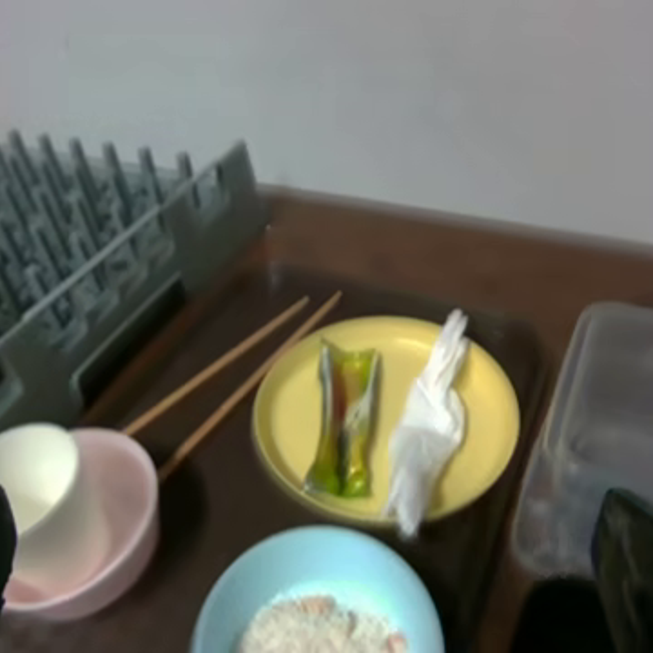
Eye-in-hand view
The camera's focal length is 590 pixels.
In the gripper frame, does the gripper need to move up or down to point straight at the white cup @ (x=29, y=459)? Go down.
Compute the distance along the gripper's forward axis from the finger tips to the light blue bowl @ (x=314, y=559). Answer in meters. Roughly 0.173 m ahead of the tips.
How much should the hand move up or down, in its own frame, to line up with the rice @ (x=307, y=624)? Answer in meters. Shift 0.214 m down.
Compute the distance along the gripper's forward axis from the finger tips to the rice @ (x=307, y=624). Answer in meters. Roughly 0.154 m ahead of the tips.
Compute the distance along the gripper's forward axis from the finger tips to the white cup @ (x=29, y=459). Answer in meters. Roughly 0.208 m ahead of the tips.
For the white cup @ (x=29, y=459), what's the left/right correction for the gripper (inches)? 6.2 in to the left or so.
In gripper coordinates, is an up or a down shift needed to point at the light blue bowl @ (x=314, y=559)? Go down.
